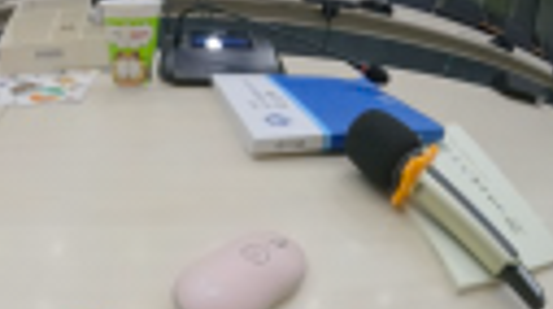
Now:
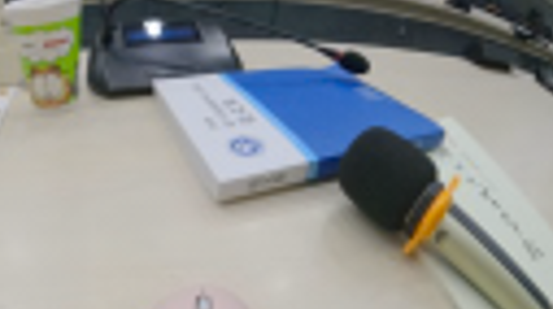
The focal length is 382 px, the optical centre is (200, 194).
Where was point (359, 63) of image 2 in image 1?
[381, 75]
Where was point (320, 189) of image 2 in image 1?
[333, 159]
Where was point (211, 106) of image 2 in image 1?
[255, 94]
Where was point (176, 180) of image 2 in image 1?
[223, 141]
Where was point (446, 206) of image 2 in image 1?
[423, 164]
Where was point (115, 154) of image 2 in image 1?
[178, 121]
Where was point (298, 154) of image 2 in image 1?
[316, 129]
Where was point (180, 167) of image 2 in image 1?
[227, 134]
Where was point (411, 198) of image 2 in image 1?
[395, 157]
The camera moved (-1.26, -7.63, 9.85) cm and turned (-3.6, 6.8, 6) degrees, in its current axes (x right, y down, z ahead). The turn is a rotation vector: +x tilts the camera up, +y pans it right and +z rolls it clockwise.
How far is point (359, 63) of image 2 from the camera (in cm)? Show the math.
Same point in image 1: (381, 75)
Lens distortion: too large to triangulate
Depth by eye ~ 45.8 cm
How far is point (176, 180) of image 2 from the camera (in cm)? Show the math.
Same point in image 1: (223, 141)
Lens distortion: small
Corrected for the turn = (223, 141) rotated by (3.6, -6.8, -6) degrees = (171, 116)
Parallax in y = 116 - 180 = -64 px
Pixels from centre = 116 - 194 = -78 px
Depth = (focal length * move down - pixels from centre * move ahead) / parallax = (382 * (-7.63) - (-78) * 9.85) / (-64) = (-2914.66 - (-768.3)) / (-64) = -2146.36 / (-64) = 33.5 cm
